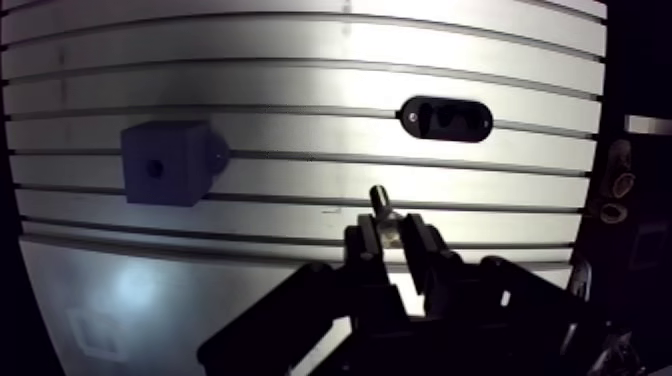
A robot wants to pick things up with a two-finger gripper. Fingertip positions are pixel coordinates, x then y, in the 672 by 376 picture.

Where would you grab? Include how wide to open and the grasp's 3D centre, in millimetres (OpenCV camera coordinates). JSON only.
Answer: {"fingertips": [[457, 150], [472, 89]], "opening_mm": 70, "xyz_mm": [155, -78, 390]}

